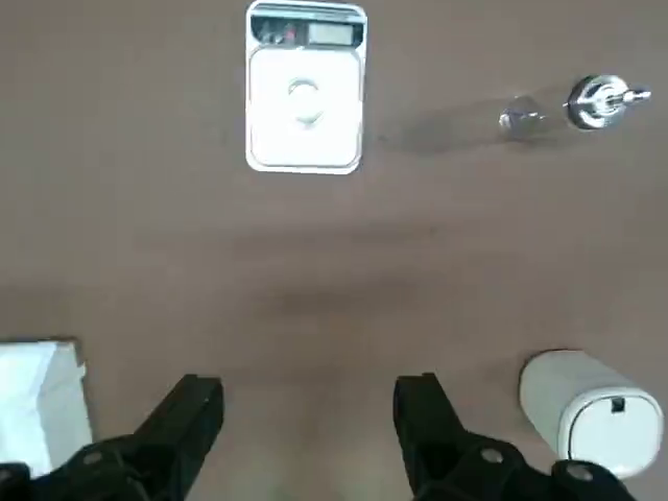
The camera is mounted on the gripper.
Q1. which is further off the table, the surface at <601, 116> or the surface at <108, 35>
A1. The surface at <601, 116>.

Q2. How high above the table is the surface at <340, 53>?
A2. 1.2 in.

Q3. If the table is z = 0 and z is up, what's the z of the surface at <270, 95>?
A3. 1.2 in.

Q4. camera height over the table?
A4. 22.3 in.

